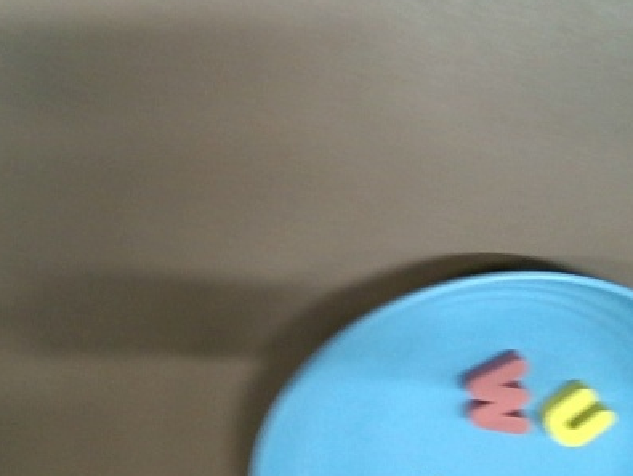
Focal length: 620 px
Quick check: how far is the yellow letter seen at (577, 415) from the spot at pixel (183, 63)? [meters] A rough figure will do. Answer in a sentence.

A string stretched from the yellow letter seen at (577, 415) to the spot at pixel (183, 63) would measure 0.21 m.

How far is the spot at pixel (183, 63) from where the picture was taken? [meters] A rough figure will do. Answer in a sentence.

The distance from the camera to the spot at pixel (183, 63) is 0.22 m.

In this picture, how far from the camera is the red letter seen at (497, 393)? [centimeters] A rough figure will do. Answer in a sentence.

The estimated depth of the red letter seen at (497, 393) from the camera is 25 cm.

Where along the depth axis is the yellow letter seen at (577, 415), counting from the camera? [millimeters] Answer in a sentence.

The yellow letter seen at (577, 415) has a depth from the camera of 261 mm.

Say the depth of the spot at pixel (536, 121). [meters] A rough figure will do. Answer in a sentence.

The spot at pixel (536, 121) lies at roughly 0.23 m from the camera.

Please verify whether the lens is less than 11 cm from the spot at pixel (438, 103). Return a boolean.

false

